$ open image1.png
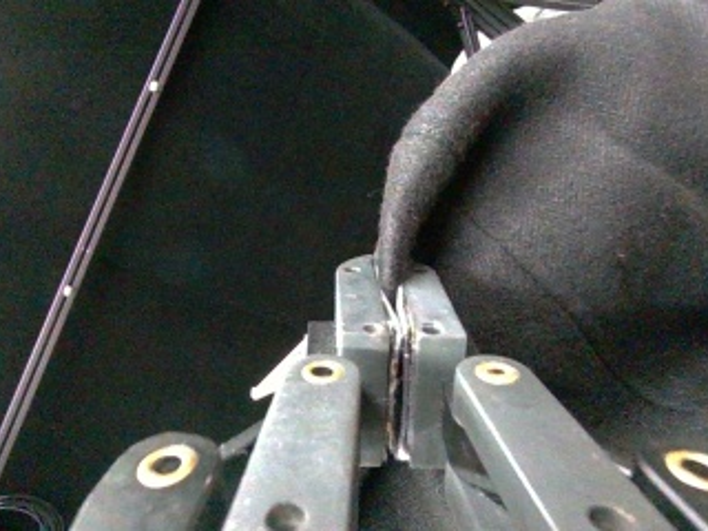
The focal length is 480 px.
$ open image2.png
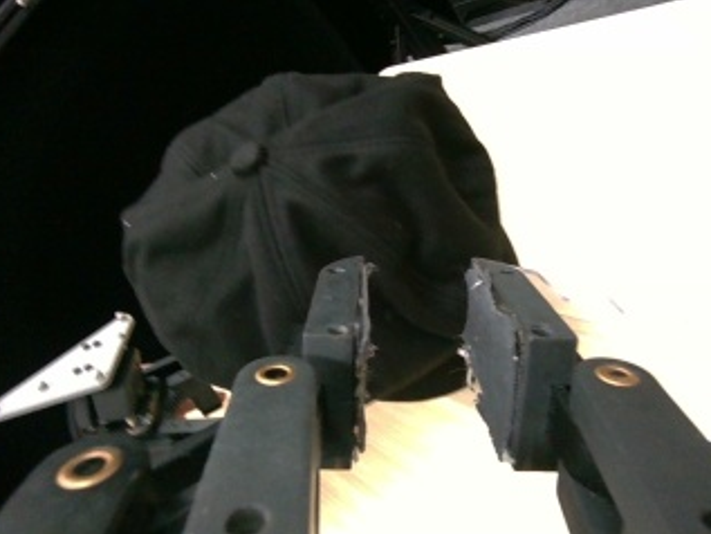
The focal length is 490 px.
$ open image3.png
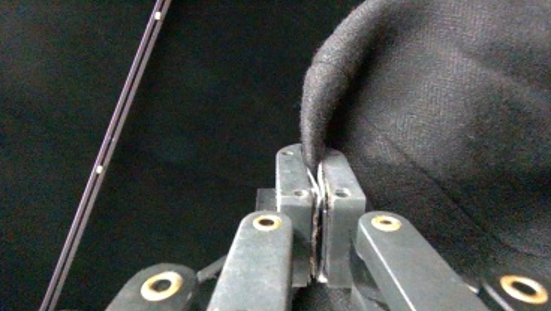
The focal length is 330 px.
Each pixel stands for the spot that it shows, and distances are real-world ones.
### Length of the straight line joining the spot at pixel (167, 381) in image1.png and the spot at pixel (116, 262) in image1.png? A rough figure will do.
Around 35 centimeters, point to point.

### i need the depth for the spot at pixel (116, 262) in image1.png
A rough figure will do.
116 centimeters from the camera.

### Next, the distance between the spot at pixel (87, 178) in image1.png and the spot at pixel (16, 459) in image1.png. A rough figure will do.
Estimated: 71 centimeters.

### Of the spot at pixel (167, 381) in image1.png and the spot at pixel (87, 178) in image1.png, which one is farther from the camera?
The spot at pixel (167, 381) in image1.png is the more distant one.

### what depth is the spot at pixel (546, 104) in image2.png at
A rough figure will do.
Somewhere near 46 centimeters.

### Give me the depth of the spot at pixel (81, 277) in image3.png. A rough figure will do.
Depth: 114 centimeters.

